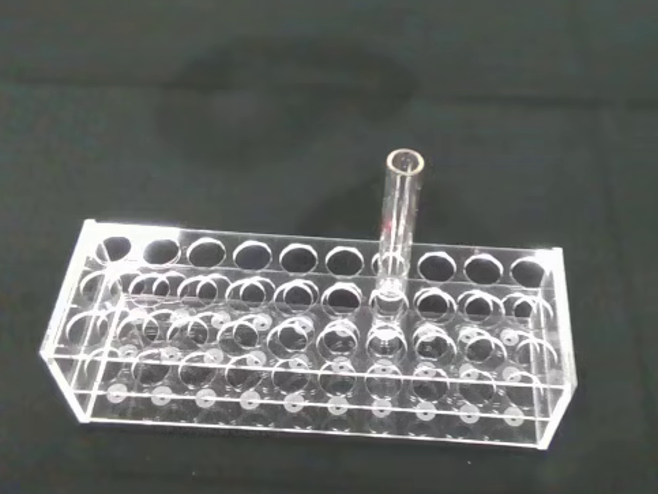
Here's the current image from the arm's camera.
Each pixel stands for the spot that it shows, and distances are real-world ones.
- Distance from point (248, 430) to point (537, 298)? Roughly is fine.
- 170mm.
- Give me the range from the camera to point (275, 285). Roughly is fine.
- 467mm.
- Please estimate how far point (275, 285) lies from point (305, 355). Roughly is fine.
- 51mm.
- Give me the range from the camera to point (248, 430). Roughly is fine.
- 451mm.
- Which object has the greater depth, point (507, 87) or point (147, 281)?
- Point (507, 87).
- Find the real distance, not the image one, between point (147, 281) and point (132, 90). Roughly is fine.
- 193mm.
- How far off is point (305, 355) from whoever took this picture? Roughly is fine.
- 435mm.
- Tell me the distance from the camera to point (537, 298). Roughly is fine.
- 440mm.
